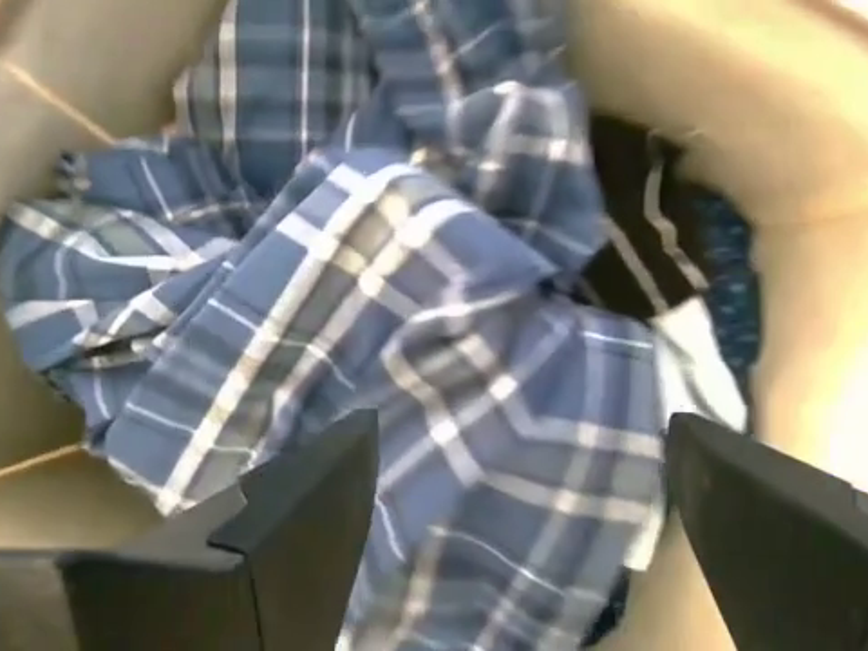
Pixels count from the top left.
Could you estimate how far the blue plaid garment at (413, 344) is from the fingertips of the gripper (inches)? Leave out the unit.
2.0
